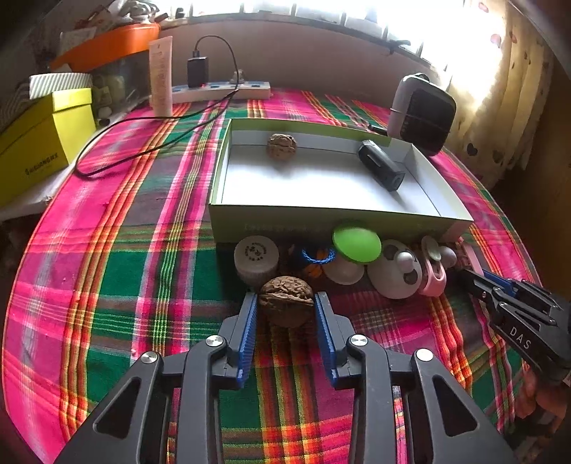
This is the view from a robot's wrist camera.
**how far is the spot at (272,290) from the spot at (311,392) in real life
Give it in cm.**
6.3

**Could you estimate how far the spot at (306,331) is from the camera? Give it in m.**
0.122

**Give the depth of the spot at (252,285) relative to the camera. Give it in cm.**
13.1

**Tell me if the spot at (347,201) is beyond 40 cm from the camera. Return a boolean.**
False

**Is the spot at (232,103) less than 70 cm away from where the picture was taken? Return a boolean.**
True

